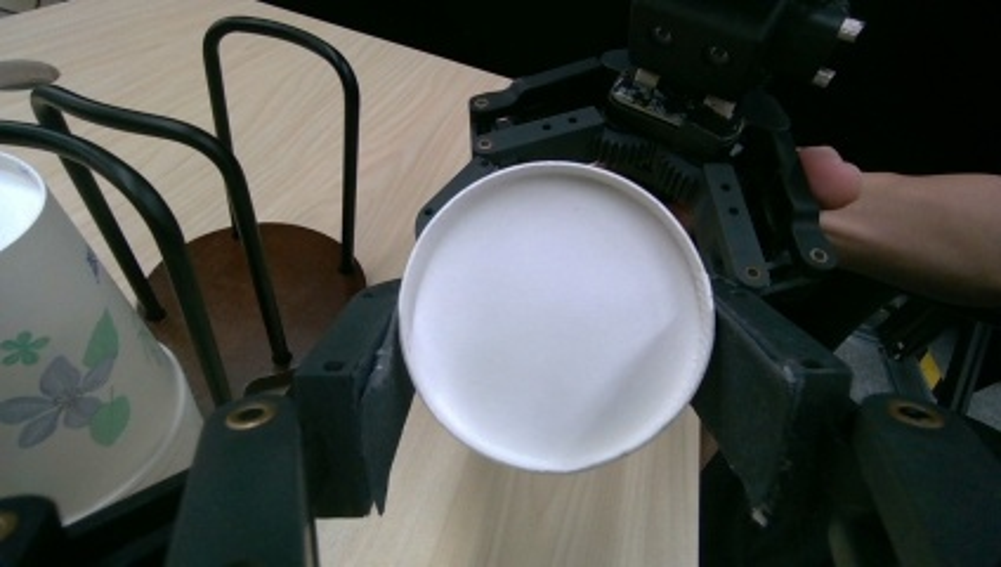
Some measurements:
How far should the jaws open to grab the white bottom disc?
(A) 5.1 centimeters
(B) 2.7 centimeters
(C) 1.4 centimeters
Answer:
(A) 5.1 centimeters
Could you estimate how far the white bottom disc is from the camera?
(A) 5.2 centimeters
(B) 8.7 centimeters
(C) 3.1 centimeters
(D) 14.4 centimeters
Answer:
(B) 8.7 centimeters
